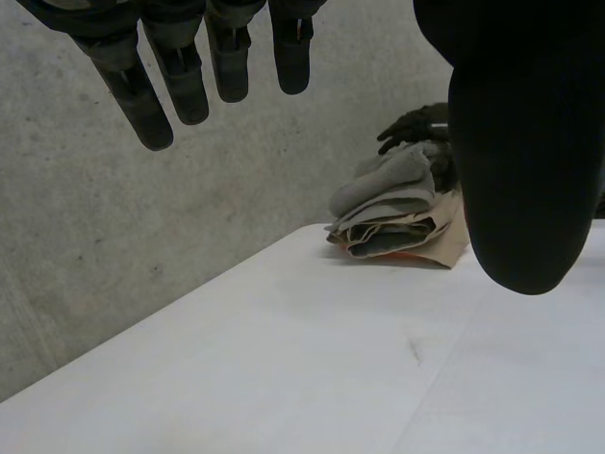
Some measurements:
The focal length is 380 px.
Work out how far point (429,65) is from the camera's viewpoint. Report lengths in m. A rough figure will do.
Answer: 1.64 metres.
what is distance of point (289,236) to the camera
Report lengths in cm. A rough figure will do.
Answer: 97 centimetres.
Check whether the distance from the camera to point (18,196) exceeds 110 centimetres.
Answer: No.
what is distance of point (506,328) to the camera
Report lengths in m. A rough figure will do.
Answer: 0.42 metres.
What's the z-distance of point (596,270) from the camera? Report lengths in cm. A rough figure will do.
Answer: 48 centimetres.
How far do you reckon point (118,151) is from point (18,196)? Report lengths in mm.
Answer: 172 millimetres.
